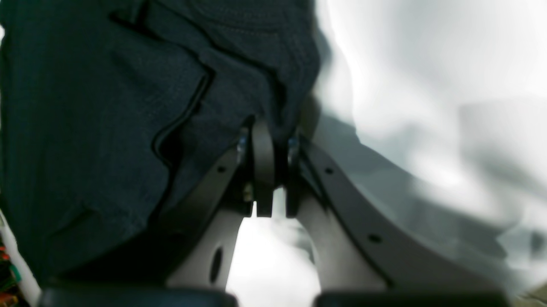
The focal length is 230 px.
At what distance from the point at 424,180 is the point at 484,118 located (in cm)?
3.8

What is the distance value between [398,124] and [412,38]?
4.0 cm

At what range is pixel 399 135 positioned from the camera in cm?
12.1

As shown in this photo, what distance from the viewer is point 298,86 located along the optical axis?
124mm

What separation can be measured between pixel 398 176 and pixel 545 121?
0.061 m

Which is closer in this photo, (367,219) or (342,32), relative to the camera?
(367,219)

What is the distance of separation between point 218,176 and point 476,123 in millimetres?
116

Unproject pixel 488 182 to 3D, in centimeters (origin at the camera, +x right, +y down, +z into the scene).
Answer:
(10.0, 1.3, 10.9)

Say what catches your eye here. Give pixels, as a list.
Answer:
- T-shirt [107, 128]

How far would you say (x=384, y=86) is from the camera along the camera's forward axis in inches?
4.66

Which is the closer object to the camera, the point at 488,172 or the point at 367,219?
the point at 367,219

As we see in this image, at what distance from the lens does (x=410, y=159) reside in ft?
0.398

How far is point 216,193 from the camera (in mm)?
73

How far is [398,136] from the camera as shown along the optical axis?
0.397ft

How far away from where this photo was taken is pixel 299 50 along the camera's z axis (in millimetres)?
121

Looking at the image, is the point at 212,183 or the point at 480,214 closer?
the point at 212,183

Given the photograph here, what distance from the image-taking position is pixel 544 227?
103 millimetres

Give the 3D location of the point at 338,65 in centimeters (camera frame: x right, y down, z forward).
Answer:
(3.5, -4.8, 12.5)
